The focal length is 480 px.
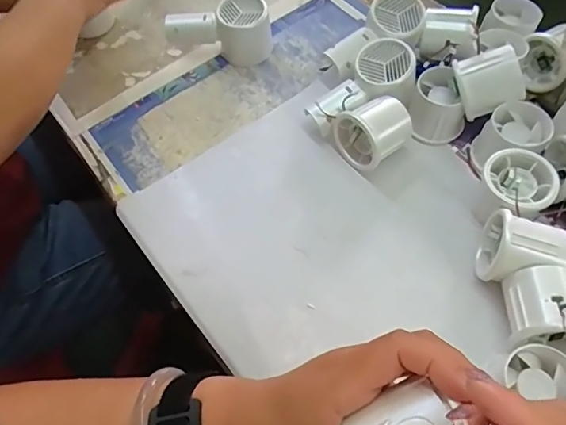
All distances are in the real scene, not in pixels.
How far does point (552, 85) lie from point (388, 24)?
175 millimetres

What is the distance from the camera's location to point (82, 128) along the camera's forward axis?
1.663ft

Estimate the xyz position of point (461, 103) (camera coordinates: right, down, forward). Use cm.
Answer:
(16.1, -9.8, 43.0)

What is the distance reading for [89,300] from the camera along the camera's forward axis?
25.73 inches

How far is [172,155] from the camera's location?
48.0cm

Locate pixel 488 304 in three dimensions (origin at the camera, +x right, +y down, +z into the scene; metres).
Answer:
(0.164, 0.073, 0.379)

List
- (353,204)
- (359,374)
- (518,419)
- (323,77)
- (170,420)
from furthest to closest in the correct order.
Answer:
1. (323,77)
2. (353,204)
3. (170,420)
4. (359,374)
5. (518,419)

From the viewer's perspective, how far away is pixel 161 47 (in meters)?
0.567

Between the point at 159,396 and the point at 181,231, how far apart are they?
17.0cm

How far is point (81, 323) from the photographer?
664mm

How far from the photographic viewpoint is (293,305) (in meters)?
0.394

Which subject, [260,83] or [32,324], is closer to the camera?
[260,83]

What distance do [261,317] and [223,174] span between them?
5.95 inches

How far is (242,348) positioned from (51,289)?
353 mm

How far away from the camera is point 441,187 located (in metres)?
0.435

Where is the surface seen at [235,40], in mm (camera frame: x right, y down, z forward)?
(-52, -189, 522)

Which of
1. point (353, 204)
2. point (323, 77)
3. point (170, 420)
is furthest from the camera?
point (323, 77)

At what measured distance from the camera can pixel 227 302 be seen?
1.304 feet

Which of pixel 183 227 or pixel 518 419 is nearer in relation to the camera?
pixel 518 419

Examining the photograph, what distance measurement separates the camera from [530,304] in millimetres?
335

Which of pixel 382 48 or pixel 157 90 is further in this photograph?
pixel 157 90

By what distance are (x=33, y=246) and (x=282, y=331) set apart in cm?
38.7

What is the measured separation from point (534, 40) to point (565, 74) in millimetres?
44
